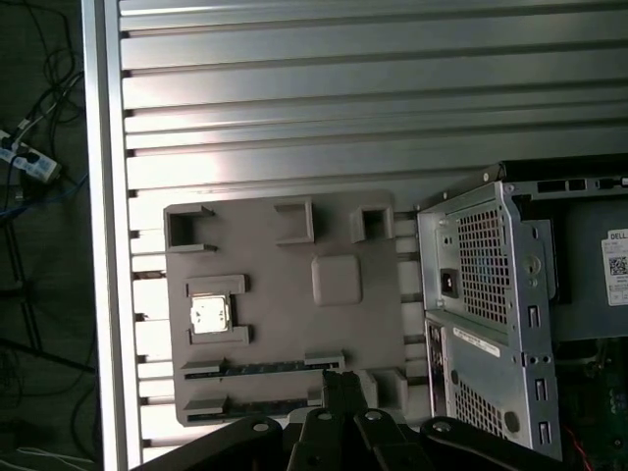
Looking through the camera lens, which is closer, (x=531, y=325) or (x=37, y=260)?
(x=531, y=325)

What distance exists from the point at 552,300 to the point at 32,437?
1.512 m

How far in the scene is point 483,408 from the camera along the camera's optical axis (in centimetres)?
25.1

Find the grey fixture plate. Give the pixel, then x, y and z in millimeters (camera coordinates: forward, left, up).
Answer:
(339, 236), at (370, -24, 4)

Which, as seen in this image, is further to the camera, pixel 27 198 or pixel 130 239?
pixel 27 198

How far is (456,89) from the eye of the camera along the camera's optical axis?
0.384 m

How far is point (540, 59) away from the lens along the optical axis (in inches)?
15.19

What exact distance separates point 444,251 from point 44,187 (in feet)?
4.265

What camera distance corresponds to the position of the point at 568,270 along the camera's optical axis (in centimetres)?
21.7

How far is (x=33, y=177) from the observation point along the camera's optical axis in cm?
118.6

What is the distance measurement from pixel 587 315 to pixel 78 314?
1.329 meters

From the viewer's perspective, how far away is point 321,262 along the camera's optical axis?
230 mm

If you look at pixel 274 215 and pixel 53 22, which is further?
pixel 53 22

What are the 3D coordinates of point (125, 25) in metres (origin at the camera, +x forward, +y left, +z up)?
(0.382, 0.188, 0.215)

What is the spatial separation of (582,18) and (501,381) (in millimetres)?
384

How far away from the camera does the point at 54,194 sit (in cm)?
120.4

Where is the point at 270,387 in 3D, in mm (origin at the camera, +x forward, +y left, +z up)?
(363, 41, -137)

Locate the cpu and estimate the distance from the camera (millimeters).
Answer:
(208, 314), 352 millimeters

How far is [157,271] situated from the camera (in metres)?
0.374
